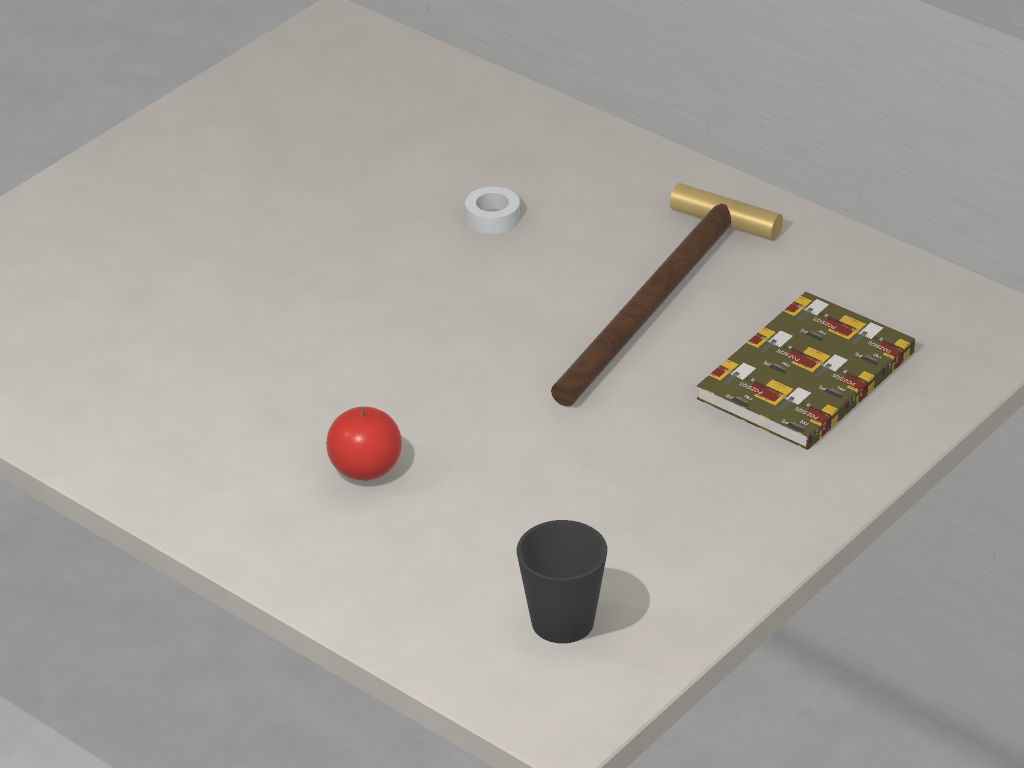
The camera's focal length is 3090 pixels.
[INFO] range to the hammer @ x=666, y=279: 2.90m
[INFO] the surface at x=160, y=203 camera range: 3.05m
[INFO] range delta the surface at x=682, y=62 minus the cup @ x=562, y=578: 0.72m
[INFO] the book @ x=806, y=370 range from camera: 2.80m
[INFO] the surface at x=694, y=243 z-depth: 2.94m
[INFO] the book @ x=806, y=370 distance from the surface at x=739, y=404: 0.08m
